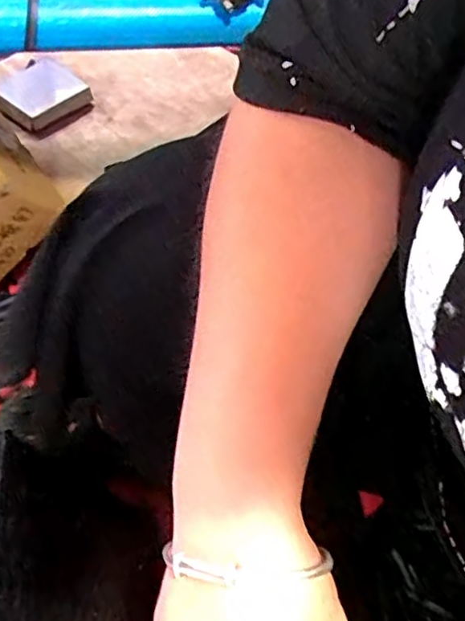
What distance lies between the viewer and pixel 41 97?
112.4cm

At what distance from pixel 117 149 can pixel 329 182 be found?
79.0 cm

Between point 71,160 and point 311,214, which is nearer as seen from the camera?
point 311,214

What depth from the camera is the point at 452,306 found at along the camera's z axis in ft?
0.758

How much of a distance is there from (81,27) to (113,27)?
28mm

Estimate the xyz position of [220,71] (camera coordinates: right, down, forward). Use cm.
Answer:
(-2.2, -42.2, 110.0)

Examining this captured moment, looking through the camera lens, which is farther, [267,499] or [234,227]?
[234,227]

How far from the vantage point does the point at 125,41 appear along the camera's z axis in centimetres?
55.0

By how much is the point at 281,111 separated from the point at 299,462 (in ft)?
0.513

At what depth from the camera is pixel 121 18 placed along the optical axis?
0.531 m

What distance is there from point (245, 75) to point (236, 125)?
2.4 cm

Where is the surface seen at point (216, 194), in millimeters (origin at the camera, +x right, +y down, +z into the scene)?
(-8, -58, 314)

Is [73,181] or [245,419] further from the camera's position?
[73,181]

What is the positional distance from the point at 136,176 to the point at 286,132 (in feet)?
0.390

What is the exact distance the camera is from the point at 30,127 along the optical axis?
1011mm

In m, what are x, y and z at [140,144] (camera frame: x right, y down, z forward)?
(-0.155, -0.279, 1.043)

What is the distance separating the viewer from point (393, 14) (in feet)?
0.800

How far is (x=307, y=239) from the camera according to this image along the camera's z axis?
0.279 metres

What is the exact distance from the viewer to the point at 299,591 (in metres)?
0.247

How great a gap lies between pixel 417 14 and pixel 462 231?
0.087 metres

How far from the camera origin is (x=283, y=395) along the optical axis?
0.862 feet

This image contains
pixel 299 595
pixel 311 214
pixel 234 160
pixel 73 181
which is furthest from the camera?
pixel 73 181

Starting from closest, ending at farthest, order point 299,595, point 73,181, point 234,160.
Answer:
point 299,595 < point 234,160 < point 73,181
